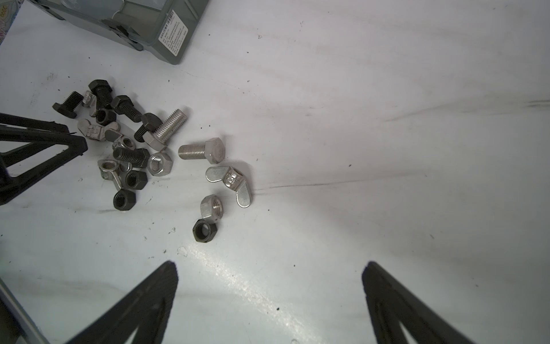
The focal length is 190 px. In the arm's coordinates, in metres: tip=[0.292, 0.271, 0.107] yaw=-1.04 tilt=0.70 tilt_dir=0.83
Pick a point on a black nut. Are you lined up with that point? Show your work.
Black nut: pixel (205, 231)
Where the gripper would land if lowered vertically: (290, 239)
Gap right in the image ≈ -0.091 m
Gap up in the image ≈ 0.005 m
Image right, in the arm's axes = (cos(yaw), sin(yaw)) = (cos(-1.04), sin(-1.04)) = (0.506, -0.862)
Image up, in the arm's axes = (-sin(yaw), cos(yaw)) = (0.862, 0.506)
Move = gap right * image right + gap up * image up = -0.091 * (0.506, -0.862) + 0.005 * (0.862, 0.506) = (-0.042, 0.081) m
Goal = tip + move = (0.292, 0.271) + (-0.042, 0.081) = (0.250, 0.352) m
Distance to move = sqrt((-0.042)^2 + 0.081^2) = 0.091 m
Lined up (within 0.02 m)? 0.091 >= 0.02, so no
